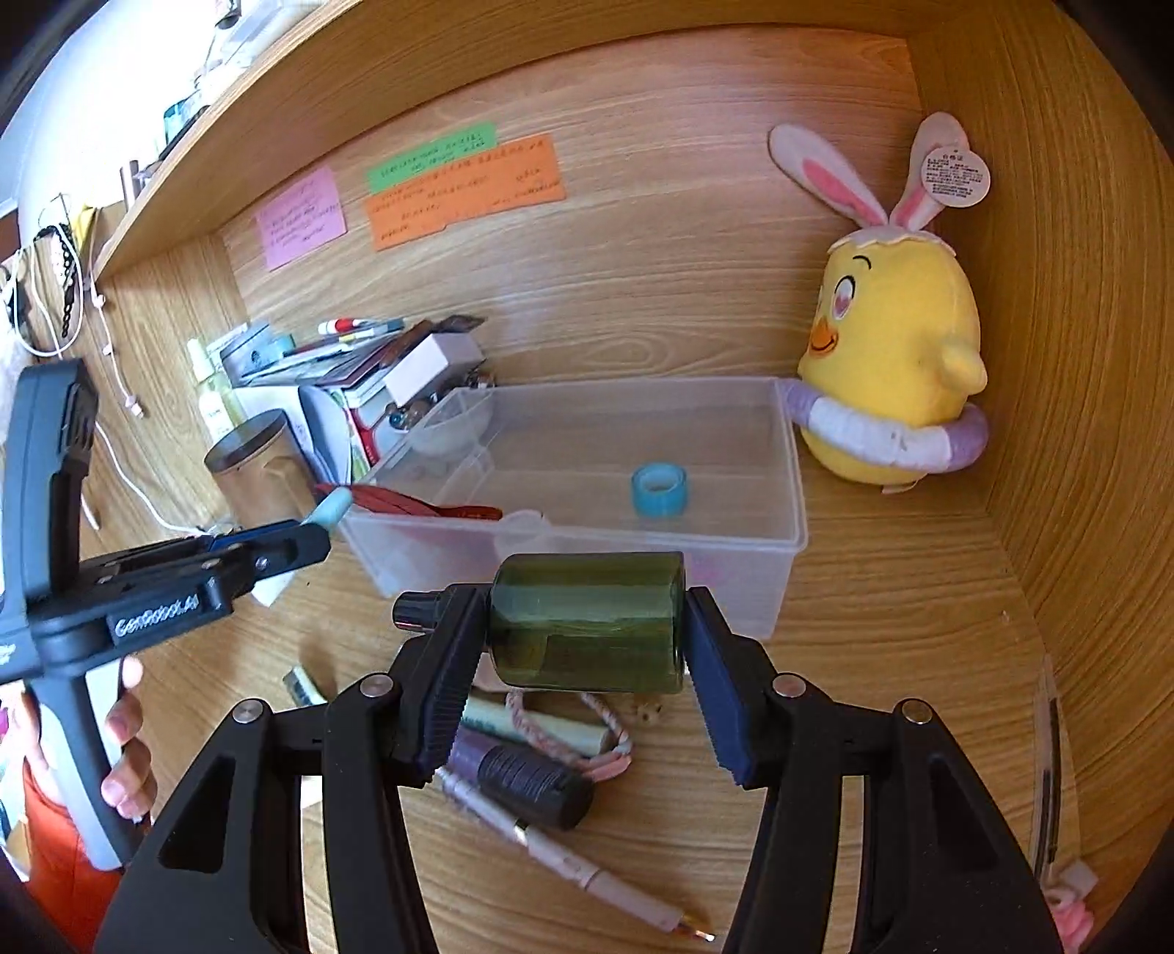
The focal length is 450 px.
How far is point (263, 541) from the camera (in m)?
0.15
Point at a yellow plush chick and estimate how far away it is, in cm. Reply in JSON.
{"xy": [894, 329], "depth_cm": 19.6}
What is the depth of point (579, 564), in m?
0.12
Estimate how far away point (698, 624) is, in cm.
9.6
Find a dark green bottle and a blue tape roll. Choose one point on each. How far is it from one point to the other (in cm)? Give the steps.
Dark green bottle: at (572, 621), depth ≈ 10.5 cm
Blue tape roll: at (658, 485), depth ≈ 30.9 cm
Offset in the image plane ≈ 6.5 cm
Depth offset = 30.9 − 10.5 = 20.4 cm
Straight-line distance = √(offset in the image plane² + depth offset²) = √(6.5² + 20.4²) = 21.4 cm
